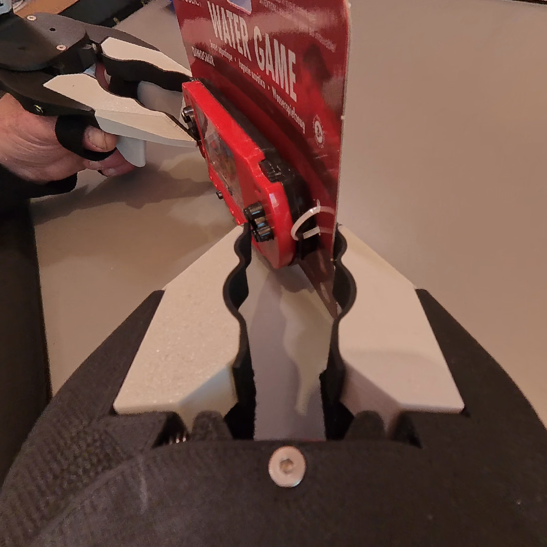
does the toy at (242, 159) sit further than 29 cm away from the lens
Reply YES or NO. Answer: NO
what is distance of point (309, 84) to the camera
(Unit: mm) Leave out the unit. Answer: 96
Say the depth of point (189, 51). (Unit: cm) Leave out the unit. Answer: 20
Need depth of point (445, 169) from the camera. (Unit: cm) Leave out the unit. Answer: 19
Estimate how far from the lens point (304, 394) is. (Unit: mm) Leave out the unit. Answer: 166
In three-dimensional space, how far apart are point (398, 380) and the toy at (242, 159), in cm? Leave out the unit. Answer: 11
